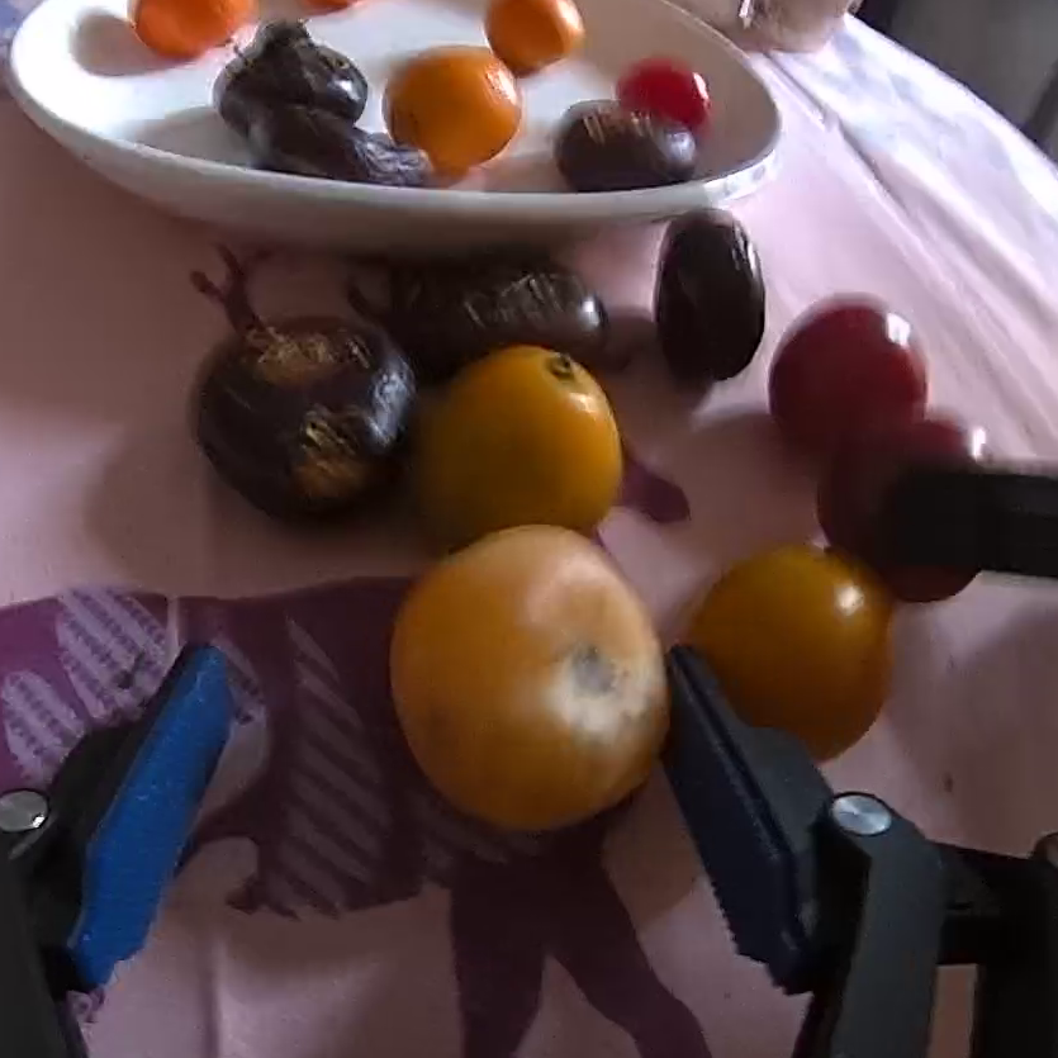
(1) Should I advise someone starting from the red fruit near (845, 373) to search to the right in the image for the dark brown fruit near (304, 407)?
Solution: no
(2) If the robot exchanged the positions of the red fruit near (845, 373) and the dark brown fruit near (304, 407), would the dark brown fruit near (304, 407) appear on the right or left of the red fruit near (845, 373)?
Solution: right
